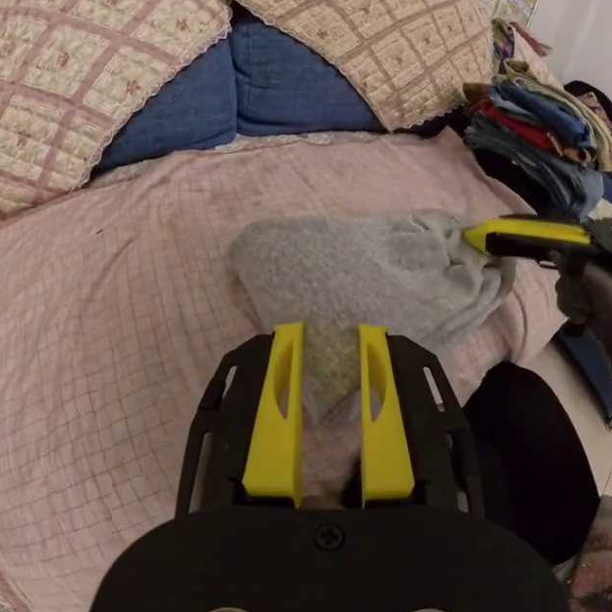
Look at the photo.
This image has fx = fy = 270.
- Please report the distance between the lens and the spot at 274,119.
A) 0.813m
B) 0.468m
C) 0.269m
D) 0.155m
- A
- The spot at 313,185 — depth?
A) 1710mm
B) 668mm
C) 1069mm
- B
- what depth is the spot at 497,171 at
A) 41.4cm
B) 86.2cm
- B
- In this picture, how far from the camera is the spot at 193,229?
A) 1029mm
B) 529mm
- B
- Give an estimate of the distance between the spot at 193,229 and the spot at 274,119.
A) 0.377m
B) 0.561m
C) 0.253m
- B
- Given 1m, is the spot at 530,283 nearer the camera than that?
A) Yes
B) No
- A
